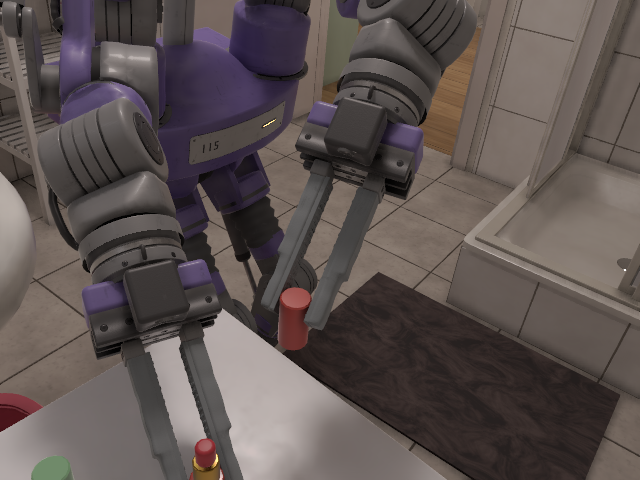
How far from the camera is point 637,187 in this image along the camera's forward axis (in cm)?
215.7

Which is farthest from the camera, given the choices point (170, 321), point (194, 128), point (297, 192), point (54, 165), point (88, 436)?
point (297, 192)

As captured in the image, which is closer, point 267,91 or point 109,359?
point 267,91

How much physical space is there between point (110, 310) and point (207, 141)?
0.62 m

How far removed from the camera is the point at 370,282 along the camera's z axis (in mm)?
1926

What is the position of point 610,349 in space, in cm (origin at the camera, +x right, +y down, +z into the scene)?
(80.2, 30.2, 160.5)

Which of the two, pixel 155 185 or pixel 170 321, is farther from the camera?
pixel 155 185

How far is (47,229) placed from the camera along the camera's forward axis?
2035mm

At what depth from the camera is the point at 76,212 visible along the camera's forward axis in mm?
393

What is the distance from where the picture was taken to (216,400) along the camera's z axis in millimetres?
370

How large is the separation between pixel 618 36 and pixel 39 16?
6.765 feet

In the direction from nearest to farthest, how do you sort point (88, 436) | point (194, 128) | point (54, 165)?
1. point (54, 165)
2. point (88, 436)
3. point (194, 128)

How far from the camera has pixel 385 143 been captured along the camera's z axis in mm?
393

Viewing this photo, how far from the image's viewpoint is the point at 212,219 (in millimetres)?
2170

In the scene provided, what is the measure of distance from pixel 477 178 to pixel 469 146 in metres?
0.15

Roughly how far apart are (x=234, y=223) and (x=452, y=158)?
1.65 m

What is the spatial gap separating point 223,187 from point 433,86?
0.81 m

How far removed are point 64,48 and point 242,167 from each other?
78.8 centimetres

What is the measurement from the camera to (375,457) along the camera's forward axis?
437 millimetres

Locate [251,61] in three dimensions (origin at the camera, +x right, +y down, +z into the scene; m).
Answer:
(-0.127, -0.331, 1.079)

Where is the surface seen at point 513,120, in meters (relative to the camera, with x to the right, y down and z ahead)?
(0.809, -0.499, 2.429)

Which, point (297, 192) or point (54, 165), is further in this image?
point (297, 192)

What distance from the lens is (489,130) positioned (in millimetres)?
2512
